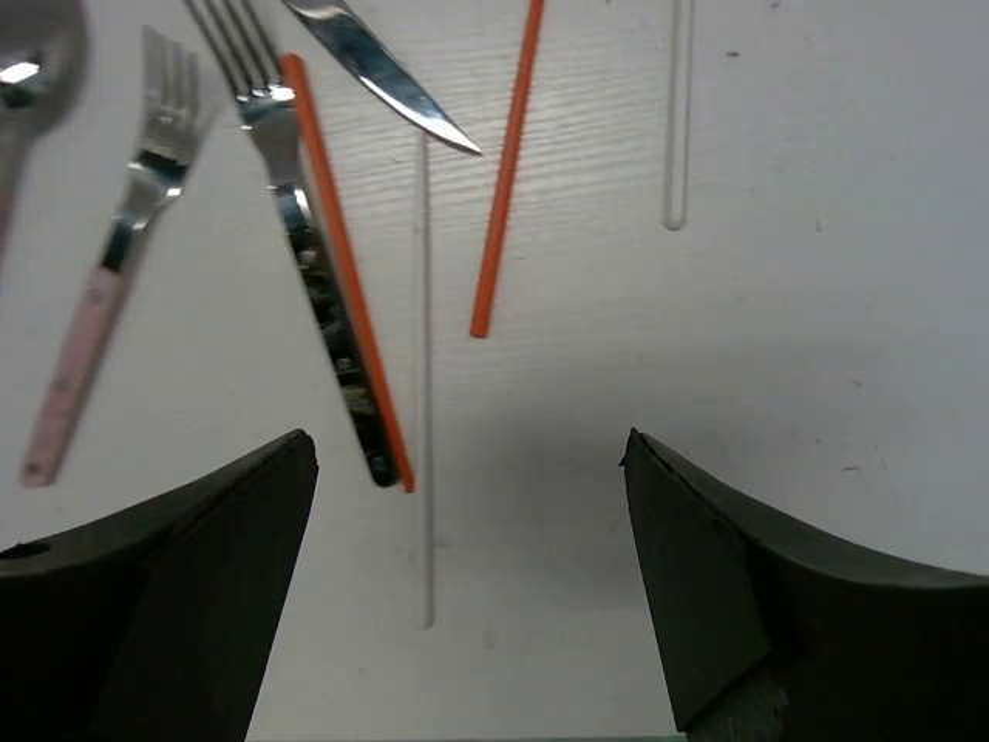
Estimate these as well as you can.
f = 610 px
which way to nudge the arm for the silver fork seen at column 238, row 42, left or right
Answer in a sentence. To center on the silver fork seen at column 238, row 42, the arm must translate left.
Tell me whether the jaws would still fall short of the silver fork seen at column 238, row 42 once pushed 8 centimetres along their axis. Yes.
